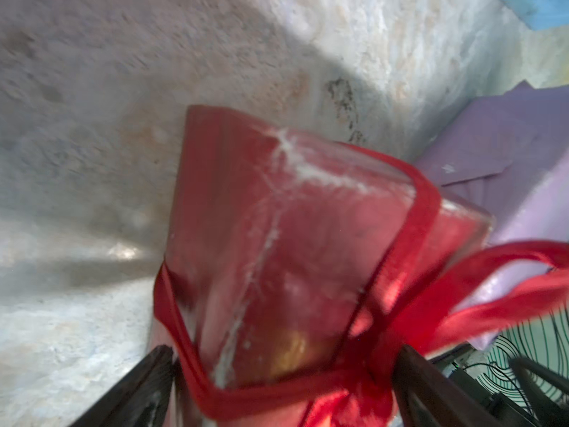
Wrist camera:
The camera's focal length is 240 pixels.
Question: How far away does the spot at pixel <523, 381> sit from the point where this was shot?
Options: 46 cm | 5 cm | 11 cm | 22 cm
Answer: 22 cm

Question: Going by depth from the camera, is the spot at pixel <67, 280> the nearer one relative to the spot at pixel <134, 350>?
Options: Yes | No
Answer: Yes

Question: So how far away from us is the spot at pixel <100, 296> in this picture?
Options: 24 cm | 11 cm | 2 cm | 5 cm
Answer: 11 cm

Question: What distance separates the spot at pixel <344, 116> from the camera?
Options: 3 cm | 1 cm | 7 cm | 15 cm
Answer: 15 cm

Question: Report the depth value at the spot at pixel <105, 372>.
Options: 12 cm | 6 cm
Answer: 12 cm

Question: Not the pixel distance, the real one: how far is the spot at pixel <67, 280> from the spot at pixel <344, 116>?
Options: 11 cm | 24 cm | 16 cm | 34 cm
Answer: 16 cm

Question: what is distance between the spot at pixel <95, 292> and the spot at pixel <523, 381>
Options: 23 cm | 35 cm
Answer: 35 cm

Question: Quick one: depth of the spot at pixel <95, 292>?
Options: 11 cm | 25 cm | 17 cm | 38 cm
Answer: 11 cm

